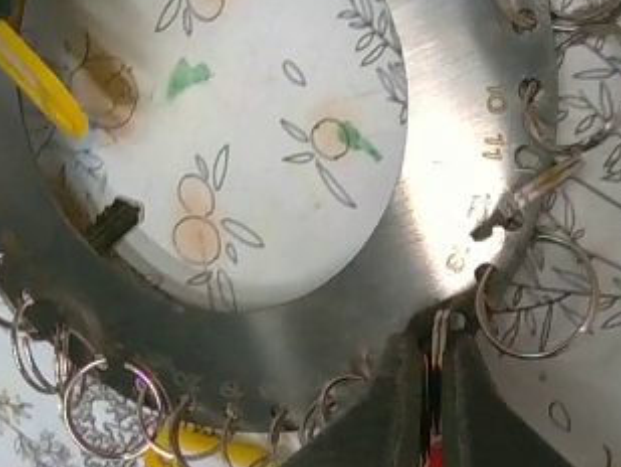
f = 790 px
Please determine how far apart point [302, 365] and point [242, 421] are. Answer in cm. Round it.
Answer: About 2 centimeters.
Report the depth value at point [613, 377]. Answer in cm. Round it.
Answer: About 14 centimeters.
I need to know if point [302, 365] is closer than 30 centimeters to the camera.
Answer: Yes.
For this image, determine the depth of point [527, 160]. Answer in cm. Round it.
Answer: About 13 centimeters.
If you stretched a string from point [232, 214] straight to point [340, 242], how long would it be (cm)? Round it.
Answer: About 3 centimeters.
Depth estimate for point [169, 99], please. Answer in cm. Round it.
Answer: About 18 centimeters.
